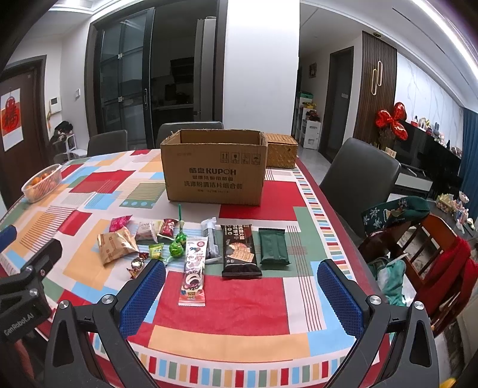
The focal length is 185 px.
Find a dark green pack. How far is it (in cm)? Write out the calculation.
Pixel: (273, 245)
Endpoints: (259, 248), (286, 246)
Size in pixels = sqrt((286 - 259)**2 + (248 - 246)**2) = 27 px
True size ~ 4.9 cm
Distance from the camera = focal length * true size / size in pixels = 185 * 4.9 / 27 = 33.6 cm
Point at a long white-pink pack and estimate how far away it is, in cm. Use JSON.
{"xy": [195, 265], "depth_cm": 27.2}
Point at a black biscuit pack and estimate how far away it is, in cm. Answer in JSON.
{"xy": [239, 250], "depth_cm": 30.3}
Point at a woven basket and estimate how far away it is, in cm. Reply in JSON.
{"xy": [280, 151], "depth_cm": 61.2}
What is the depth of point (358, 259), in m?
0.299
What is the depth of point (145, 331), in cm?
18.0
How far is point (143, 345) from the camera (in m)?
0.162
